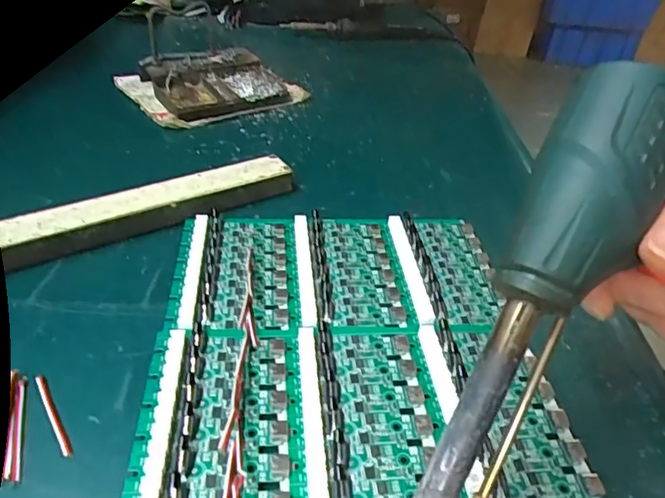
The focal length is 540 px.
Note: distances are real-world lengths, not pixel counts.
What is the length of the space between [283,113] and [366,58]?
0.182 meters

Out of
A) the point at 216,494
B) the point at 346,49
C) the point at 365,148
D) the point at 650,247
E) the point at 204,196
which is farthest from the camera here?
the point at 346,49

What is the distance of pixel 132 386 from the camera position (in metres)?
0.248

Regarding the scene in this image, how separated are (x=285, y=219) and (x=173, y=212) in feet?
0.235

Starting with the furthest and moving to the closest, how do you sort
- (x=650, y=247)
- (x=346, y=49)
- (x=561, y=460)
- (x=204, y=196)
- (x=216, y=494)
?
1. (x=346, y=49)
2. (x=204, y=196)
3. (x=561, y=460)
4. (x=216, y=494)
5. (x=650, y=247)

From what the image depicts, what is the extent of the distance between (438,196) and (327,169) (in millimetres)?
89

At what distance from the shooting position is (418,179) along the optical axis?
0.414 metres

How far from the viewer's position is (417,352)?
274 millimetres

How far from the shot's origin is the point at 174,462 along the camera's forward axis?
21.4cm

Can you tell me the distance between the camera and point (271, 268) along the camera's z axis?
31.6 centimetres

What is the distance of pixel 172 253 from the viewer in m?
0.324

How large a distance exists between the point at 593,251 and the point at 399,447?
116 millimetres

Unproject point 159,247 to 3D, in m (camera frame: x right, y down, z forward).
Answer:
(-0.106, -0.001, 0.329)

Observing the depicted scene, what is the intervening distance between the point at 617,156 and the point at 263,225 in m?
0.225

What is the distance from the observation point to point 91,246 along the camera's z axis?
31.8cm

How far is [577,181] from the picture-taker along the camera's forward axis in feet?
0.569

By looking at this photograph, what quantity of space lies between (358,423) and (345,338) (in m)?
0.051

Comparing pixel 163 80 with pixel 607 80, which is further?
pixel 163 80

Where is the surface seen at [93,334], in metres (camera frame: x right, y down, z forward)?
(-0.122, 0.043, 0.272)

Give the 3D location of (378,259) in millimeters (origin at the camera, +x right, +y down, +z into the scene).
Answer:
(29, 6, 330)

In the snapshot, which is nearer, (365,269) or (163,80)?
(365,269)

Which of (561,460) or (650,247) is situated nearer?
(650,247)

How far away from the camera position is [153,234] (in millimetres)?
336
